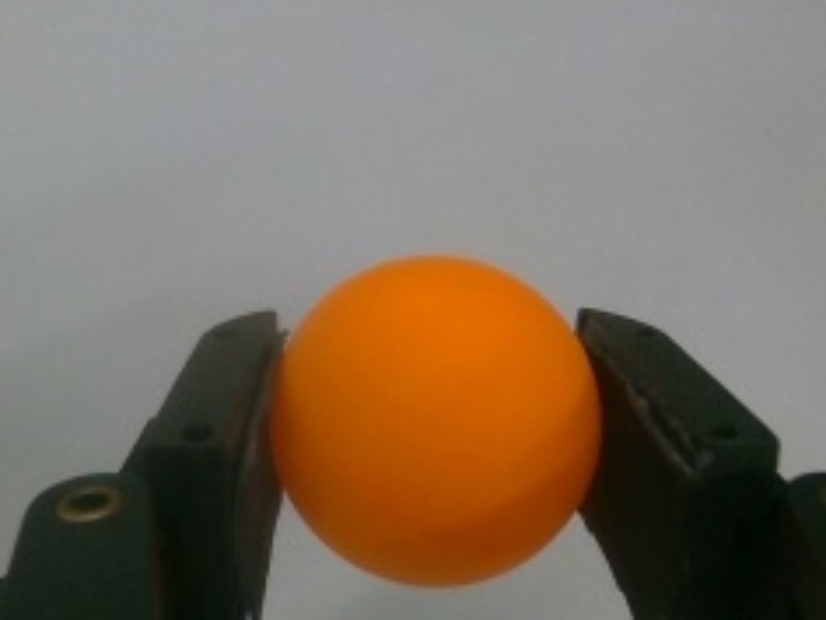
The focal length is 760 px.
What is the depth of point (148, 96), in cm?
27.2
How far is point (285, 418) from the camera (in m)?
0.08
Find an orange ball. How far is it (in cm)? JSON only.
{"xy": [439, 401], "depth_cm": 6.9}
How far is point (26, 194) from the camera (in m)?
0.24
